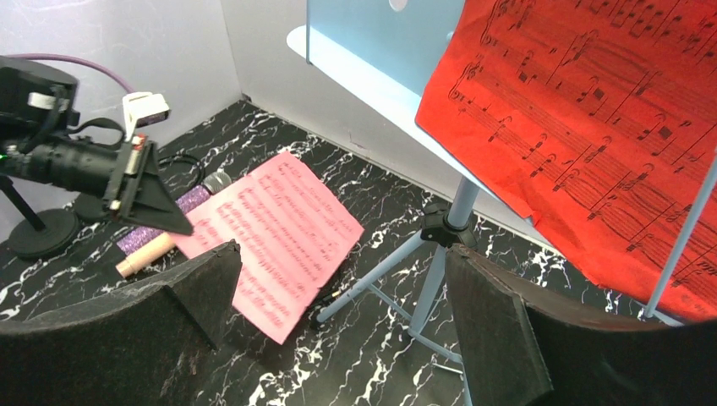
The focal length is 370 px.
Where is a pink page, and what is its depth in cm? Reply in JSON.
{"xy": [277, 211], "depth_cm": 53.2}
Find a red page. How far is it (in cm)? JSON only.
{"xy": [568, 106], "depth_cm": 18.4}
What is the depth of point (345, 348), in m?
0.580
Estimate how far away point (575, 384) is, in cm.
6.3
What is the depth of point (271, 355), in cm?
56.7
